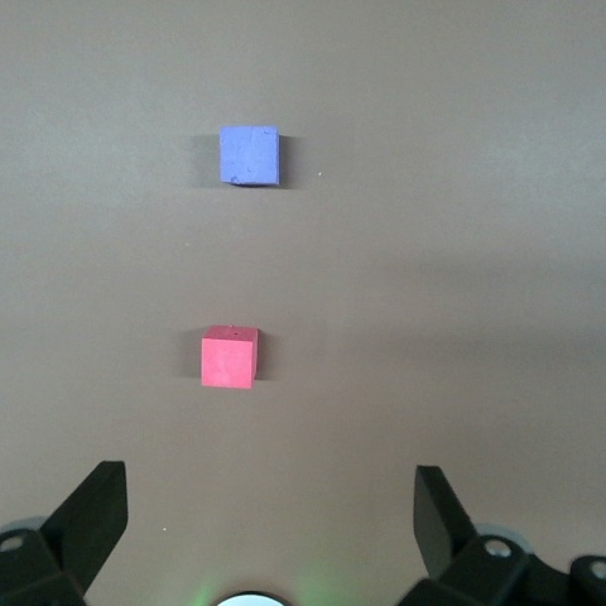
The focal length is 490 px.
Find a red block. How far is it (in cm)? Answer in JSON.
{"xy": [231, 359], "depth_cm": 57.5}
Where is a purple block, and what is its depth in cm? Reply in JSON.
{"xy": [250, 154], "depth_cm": 52.6}
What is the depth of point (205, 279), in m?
0.614
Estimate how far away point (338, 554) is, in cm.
69.6
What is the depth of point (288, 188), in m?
0.590
